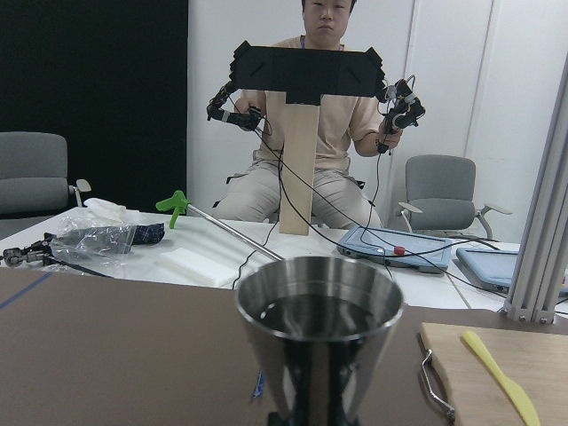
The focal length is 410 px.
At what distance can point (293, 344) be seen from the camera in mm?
187

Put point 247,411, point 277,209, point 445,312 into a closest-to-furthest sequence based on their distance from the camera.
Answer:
point 247,411, point 445,312, point 277,209

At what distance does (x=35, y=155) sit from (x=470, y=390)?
2.435 meters

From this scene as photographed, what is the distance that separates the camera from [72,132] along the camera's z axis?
240.4 centimetres

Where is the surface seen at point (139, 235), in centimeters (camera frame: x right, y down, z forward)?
(-38.9, 5.5, 111.1)

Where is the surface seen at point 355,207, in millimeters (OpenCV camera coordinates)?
(249, -29, 1451)

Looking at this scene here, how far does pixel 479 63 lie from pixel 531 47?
0.936ft

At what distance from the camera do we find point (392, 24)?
228.9 centimetres

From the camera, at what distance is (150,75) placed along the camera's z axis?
2.329 metres

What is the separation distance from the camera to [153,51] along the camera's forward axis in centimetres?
229.7

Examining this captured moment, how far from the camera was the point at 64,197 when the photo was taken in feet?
7.581

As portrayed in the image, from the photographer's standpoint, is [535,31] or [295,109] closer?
[295,109]

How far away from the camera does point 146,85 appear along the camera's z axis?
234.2 cm

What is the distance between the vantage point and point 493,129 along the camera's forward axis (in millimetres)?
2423

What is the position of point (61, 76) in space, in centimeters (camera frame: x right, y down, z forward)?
(-125.6, -78.2, 232.1)

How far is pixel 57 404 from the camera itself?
0.428m

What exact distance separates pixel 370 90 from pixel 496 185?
173.3 cm

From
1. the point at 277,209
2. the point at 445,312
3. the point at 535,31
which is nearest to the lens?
the point at 445,312

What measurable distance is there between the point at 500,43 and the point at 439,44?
0.330 m

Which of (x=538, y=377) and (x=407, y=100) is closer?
(x=538, y=377)

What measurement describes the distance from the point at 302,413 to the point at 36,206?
8.113 ft

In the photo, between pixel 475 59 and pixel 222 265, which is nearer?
pixel 222 265

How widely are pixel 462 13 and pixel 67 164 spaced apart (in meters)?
2.411
